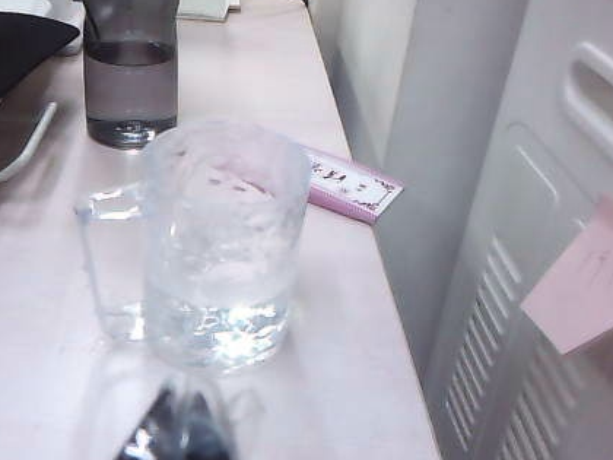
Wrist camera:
### Which side should I shove the pink paper at (606, 276) from, left or right, so it slides out of the frame across the more distant side edge?
Right.

### Cropping away the half of the image without the dark grey bottle at (132, 13), which half would be kept, left or right?
Left.

### If only the right half of the picture were blacked out, would the pink paper at (606, 276) be mostly blacked out too?
Yes.

